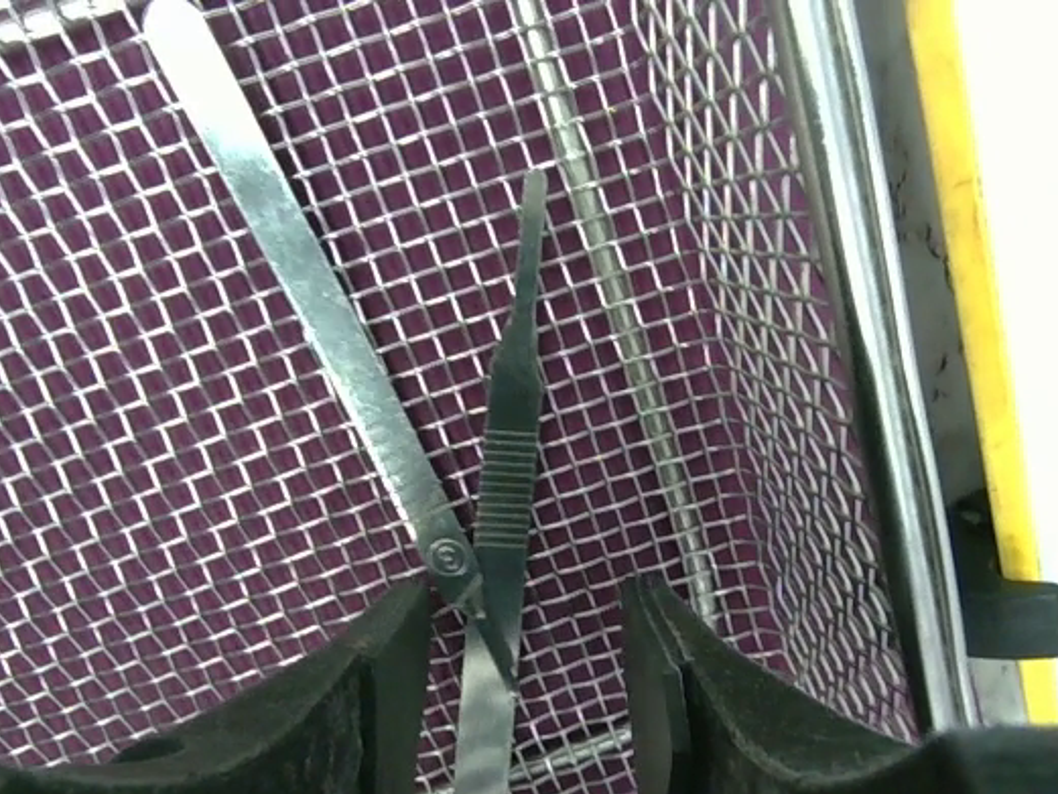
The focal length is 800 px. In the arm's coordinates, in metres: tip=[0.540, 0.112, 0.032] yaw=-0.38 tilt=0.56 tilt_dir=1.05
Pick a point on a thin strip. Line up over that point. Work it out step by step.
Thin strip: at (191, 61)
Spot straight below the gripper: (526, 578)
Gap right in the image: about -0.050 m
Gap up in the image: about 0.089 m
Image right, in the arm's axes = (cos(yaw), sin(yaw)) = (cos(-0.38), sin(-0.38)) = (0.929, -0.371)
Image up, in the arm's axes = (-sin(yaw), cos(yaw)) = (0.371, 0.929)
Move = gap right * image right + gap up * image up = -0.050 * (0.929, -0.371) + 0.089 * (0.371, 0.929) = (-0.013, 0.101) m
Target = tip + move = (0.540, 0.112) + (-0.013, 0.101) = (0.527, 0.213) m
Length of the move = sqrt((-0.013)^2 + 0.101^2) = 0.102 m
Lined up to begin with (within 0.02 m)? 0.102 >= 0.02, so no
